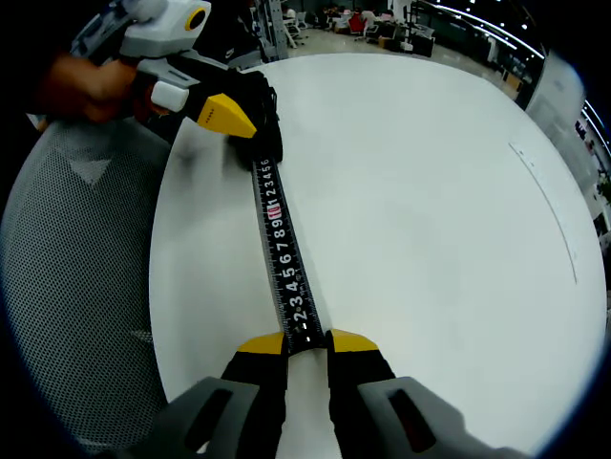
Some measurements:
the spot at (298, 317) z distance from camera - 118 millimeters.
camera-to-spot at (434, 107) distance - 239 millimeters.
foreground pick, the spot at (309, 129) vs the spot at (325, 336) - The spot at (325, 336).
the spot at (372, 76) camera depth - 291 millimeters.
